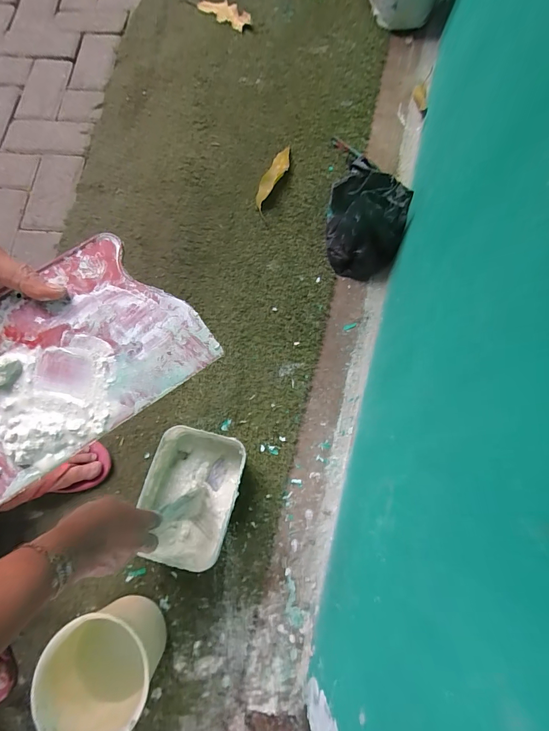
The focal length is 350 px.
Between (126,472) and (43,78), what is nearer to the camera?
(126,472)

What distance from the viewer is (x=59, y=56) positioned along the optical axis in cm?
97.8

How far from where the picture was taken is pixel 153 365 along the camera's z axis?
0.280 meters

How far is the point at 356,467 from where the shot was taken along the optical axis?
1.819 ft

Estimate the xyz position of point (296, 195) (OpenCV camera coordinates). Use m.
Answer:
(0.050, -0.389, 0.794)

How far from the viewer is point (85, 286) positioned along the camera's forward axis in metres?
0.286

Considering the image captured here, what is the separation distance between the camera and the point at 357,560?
0.437 m

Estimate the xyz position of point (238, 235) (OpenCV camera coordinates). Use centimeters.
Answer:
(-7.9, -28.7, 76.4)

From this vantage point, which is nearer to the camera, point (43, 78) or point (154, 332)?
point (154, 332)

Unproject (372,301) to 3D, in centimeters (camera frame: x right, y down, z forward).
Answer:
(20.7, -13.5, 73.0)

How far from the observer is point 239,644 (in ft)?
1.820

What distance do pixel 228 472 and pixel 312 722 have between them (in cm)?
34.5

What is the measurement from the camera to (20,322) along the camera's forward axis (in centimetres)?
27.8

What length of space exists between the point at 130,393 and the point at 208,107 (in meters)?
0.893

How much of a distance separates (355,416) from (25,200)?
904mm

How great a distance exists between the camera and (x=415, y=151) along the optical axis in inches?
33.23

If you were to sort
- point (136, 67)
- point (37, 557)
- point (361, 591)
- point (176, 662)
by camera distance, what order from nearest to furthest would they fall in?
point (37, 557) < point (361, 591) < point (176, 662) < point (136, 67)

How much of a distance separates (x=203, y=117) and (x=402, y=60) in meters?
0.570

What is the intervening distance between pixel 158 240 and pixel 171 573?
0.668 m

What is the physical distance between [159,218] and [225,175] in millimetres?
183

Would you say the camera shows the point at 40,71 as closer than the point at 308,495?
No

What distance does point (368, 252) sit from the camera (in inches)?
27.14

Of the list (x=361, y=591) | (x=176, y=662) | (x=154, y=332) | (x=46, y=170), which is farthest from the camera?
(x=46, y=170)
